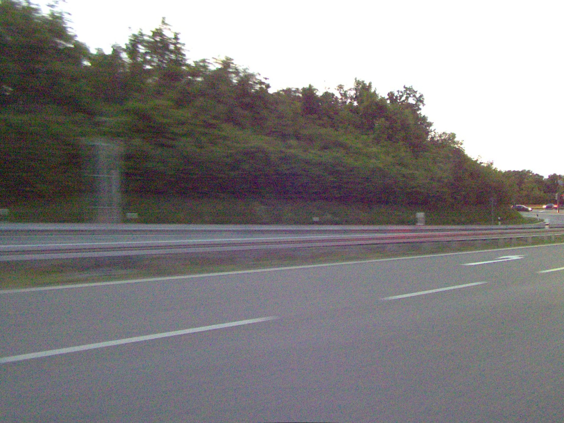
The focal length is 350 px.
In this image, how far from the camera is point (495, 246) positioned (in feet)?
54.2

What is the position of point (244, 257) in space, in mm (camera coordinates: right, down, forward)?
(-1152, 1366, 10912)

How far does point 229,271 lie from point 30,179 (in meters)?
16.1

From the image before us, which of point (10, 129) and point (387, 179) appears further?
point (387, 179)

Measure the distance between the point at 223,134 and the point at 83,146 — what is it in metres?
8.29

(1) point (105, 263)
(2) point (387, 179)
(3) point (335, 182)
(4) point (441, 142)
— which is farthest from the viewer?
(4) point (441, 142)

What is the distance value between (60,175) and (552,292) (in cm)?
2254

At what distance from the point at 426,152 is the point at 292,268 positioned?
40052mm

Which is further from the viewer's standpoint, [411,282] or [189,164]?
[189,164]

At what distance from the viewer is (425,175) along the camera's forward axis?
35.8m

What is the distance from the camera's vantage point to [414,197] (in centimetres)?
3430

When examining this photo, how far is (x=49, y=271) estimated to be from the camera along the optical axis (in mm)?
8458

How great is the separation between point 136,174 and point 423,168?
28691 mm

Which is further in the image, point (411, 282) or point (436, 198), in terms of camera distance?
point (436, 198)

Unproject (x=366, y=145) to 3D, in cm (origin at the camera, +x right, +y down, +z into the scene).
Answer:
(937, -701, 3799)

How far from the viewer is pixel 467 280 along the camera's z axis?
792 centimetres

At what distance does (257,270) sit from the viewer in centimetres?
906

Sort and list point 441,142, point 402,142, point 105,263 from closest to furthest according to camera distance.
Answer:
point 105,263, point 402,142, point 441,142

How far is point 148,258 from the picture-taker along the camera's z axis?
986 cm

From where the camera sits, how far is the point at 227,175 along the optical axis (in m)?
24.4

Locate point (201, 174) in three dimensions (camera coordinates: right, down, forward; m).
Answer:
(-5.26, -2.35, 23.19)

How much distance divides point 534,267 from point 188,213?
59.3ft

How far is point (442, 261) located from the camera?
11163 mm
